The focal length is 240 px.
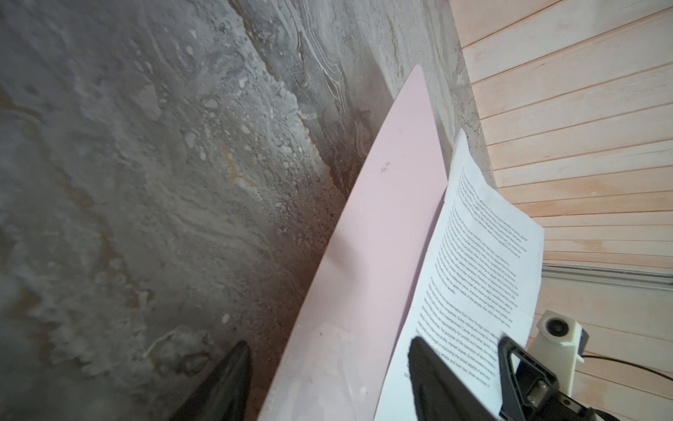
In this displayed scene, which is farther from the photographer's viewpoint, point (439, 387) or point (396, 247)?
point (396, 247)

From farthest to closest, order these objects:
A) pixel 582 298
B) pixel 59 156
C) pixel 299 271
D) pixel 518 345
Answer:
pixel 582 298 > pixel 518 345 > pixel 299 271 > pixel 59 156

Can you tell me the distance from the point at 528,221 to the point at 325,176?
0.283 meters

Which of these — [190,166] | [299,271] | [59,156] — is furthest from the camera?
[299,271]

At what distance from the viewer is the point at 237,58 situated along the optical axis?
0.104 metres

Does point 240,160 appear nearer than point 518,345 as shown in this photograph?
Yes

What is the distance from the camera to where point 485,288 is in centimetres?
24.7

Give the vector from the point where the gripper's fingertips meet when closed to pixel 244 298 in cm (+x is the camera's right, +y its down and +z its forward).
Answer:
(-3.7, -1.7, 1.1)

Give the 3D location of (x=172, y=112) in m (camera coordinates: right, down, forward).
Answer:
(-0.057, -0.036, 0.086)

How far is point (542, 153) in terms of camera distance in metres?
0.484

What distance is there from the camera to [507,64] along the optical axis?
15.05 inches

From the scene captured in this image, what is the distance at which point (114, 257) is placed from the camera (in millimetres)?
74

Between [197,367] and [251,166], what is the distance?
7.9 centimetres

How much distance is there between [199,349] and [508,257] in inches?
12.11

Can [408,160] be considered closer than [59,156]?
No

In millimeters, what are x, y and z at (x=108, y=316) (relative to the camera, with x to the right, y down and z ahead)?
(-69, 29, 73)

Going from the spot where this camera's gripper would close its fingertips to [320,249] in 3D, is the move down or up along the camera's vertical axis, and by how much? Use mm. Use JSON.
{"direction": "up", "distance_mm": 33}

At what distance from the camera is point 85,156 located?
0.230ft

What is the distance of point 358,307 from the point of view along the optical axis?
0.426 ft

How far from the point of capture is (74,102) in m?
0.069

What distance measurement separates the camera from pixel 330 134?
0.146 m

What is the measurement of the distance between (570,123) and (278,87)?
0.559 m

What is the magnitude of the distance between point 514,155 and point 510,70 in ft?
0.613

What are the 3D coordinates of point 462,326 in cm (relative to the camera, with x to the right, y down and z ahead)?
(12.9, 9.9, 22.8)

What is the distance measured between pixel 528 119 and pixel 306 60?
499 mm

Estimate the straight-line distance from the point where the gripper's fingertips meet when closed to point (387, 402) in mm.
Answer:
89

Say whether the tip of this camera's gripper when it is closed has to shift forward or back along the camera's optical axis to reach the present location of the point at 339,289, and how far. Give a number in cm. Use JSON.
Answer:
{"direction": "forward", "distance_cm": 2.6}
